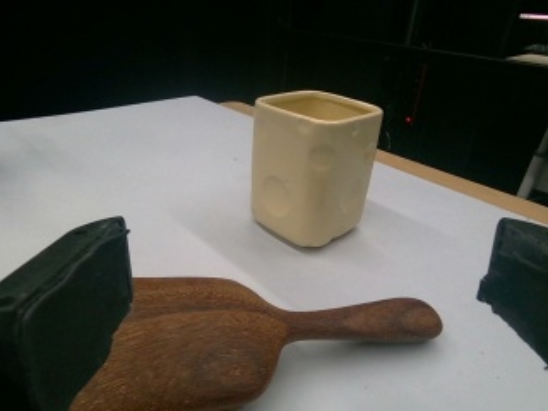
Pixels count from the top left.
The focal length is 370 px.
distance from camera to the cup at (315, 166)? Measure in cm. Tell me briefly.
I'd estimate 26.5 centimeters.

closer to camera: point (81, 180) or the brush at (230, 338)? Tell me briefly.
The brush at (230, 338) sits closer.

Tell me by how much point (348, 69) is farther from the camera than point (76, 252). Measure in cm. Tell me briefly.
Roughly 145.2 centimeters farther from the camera.

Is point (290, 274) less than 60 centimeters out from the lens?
yep

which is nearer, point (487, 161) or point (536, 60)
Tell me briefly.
Point (536, 60) is in front.

